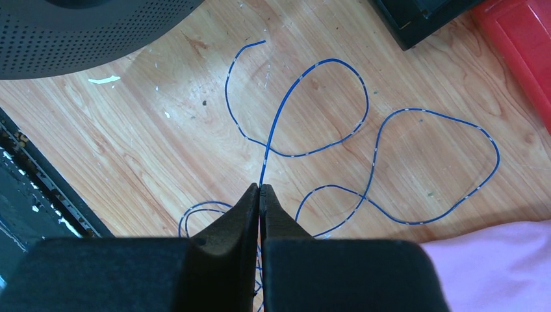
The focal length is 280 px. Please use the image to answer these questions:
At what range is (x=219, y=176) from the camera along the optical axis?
27.2 cm

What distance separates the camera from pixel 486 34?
22.1 cm

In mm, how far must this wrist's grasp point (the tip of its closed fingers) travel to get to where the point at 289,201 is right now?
122

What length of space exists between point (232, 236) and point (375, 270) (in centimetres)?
5.5

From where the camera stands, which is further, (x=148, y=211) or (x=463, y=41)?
(x=148, y=211)

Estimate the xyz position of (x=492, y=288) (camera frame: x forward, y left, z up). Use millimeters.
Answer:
(229, -182, -111)

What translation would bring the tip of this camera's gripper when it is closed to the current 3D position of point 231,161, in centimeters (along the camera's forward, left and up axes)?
(11.9, 3.4, 1.3)

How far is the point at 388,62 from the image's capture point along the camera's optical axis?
0.768 feet

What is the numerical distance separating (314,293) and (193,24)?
0.873 ft

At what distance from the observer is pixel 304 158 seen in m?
0.258

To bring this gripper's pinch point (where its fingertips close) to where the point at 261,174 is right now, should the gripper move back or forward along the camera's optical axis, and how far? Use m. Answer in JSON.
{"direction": "forward", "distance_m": 0.116}

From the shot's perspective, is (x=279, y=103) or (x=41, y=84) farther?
(x=41, y=84)

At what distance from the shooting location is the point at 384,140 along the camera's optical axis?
24.6 centimetres

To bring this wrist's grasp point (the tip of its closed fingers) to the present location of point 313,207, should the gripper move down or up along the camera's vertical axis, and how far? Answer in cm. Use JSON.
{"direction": "down", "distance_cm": 3.0}

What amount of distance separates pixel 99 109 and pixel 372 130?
26.3 cm

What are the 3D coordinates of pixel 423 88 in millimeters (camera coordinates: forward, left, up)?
(234, -127, 56)

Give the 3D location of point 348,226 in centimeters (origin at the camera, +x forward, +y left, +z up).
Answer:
(26.4, -7.2, -6.8)

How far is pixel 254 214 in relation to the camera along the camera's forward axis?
10.4 cm

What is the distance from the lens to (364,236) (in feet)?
0.865

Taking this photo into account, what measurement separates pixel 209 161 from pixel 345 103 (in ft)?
0.453

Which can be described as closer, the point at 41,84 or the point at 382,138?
the point at 382,138

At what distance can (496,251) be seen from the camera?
0.740ft

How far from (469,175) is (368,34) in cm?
15.0

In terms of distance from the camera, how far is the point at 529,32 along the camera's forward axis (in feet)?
0.602

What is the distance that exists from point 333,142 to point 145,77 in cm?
18.6
